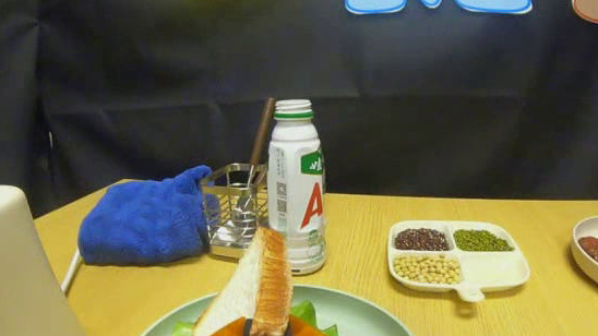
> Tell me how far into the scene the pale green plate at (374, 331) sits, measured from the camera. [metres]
0.247 metres
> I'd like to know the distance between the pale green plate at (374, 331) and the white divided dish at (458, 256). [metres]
0.173 metres
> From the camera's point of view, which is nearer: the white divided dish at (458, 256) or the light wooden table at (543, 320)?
the light wooden table
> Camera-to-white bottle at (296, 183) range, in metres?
0.357 metres
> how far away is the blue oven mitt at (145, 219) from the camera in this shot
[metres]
0.405 metres
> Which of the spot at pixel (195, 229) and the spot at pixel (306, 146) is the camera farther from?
the spot at pixel (195, 229)
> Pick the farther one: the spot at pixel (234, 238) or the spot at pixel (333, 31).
the spot at pixel (333, 31)
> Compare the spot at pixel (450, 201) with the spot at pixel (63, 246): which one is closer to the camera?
the spot at pixel (63, 246)
